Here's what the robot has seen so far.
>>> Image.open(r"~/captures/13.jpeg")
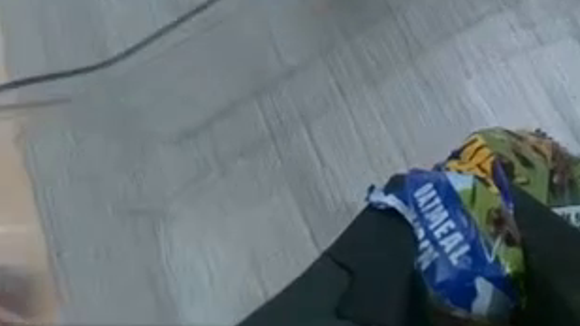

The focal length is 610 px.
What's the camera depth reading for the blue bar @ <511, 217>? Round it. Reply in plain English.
I'd say 3 inches.
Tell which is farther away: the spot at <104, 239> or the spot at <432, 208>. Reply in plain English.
The spot at <104, 239>.
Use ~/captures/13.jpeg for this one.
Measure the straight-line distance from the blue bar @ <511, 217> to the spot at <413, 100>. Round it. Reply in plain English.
Roughly 6 inches.
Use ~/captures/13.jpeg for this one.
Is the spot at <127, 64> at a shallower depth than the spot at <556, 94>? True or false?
false
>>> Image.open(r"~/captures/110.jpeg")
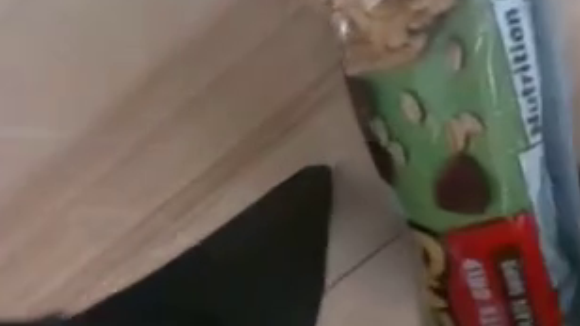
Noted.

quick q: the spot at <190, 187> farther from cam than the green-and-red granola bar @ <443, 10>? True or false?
true
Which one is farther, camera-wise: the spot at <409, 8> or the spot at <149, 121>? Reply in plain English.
Probably the spot at <149, 121>.
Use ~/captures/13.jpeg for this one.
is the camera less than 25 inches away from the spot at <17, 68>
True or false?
true
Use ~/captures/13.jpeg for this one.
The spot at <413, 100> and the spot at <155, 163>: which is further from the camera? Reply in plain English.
The spot at <155, 163> sits farther back.
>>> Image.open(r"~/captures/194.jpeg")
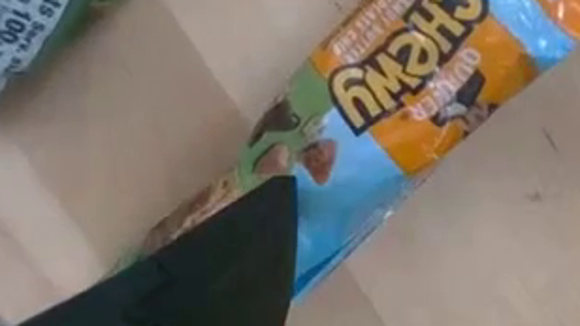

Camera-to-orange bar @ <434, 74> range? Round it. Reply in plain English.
Looks like 4 inches.
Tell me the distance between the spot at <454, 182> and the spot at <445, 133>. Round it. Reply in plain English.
Around 1 inch, point to point.
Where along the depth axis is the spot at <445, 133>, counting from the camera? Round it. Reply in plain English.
Roughly 4 inches from the viewpoint.
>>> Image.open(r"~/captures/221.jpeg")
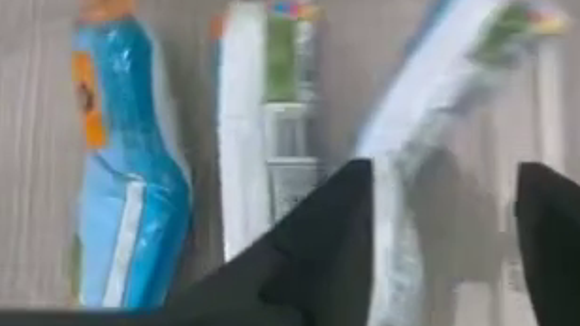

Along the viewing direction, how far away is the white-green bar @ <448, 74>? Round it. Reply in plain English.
Approximately 6 inches.
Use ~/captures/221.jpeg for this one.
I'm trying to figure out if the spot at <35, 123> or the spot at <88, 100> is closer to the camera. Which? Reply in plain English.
The spot at <88, 100> is closest.
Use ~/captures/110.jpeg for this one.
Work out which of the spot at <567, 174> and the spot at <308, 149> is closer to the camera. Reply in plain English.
It looks like the spot at <567, 174> is nearer.
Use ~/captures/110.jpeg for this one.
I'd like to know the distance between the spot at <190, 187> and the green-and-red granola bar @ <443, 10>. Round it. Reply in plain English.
About 2 inches, straight-line.
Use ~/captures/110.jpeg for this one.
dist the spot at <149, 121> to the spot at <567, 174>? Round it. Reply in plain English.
Roughly 3 inches in a straight line.
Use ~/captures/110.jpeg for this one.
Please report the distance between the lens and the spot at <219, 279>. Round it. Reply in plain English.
The camera is 3 inches from the spot at <219, 279>.
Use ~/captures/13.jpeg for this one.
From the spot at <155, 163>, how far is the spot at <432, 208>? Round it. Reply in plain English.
That's roughly 8 inches.
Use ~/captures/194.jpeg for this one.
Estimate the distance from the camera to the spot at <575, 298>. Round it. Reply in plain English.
Its depth is about 5 inches.
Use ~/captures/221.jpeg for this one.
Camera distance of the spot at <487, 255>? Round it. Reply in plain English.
7 inches.
